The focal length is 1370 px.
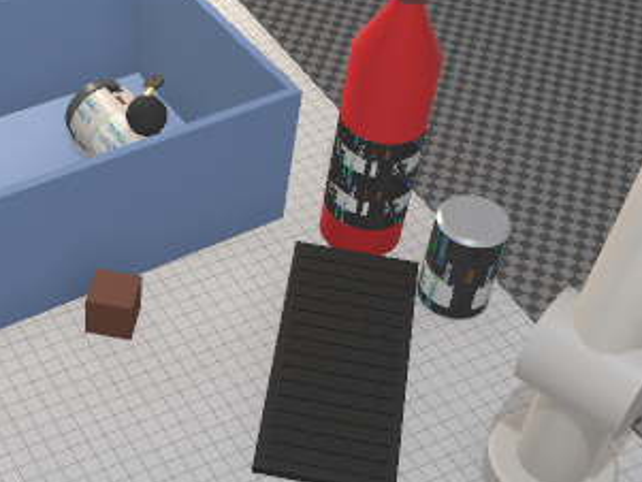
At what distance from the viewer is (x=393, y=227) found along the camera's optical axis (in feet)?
4.72

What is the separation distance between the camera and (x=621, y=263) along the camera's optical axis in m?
1.08

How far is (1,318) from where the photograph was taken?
4.278ft

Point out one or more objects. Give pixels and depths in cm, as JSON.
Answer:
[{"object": "block", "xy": [114, 303], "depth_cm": 129.5}, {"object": "can", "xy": [463, 256], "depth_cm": 134.1}, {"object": "bottle", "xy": [382, 122], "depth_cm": 133.0}, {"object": "ball", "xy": [146, 116], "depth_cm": 138.8}]

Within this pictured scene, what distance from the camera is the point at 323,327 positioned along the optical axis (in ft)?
4.43

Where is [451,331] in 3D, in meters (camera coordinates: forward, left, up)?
(1.392, -0.130, -0.092)

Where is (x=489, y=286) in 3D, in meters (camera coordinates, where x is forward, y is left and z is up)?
(1.384, -0.167, -0.046)

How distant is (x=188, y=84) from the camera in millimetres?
1535

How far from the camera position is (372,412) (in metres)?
1.28

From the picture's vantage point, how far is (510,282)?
2.35 meters

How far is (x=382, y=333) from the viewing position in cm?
135.4

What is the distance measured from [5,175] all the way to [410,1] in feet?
1.61
